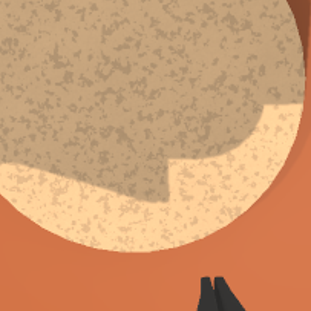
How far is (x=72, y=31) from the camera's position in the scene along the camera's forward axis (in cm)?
17.5

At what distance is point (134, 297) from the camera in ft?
0.67

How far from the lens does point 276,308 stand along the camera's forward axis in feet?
0.67

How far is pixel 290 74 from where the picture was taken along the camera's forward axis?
17.7 centimetres

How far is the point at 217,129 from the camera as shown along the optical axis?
0.597 ft

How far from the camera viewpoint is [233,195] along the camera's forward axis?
0.19m

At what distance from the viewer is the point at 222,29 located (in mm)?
174
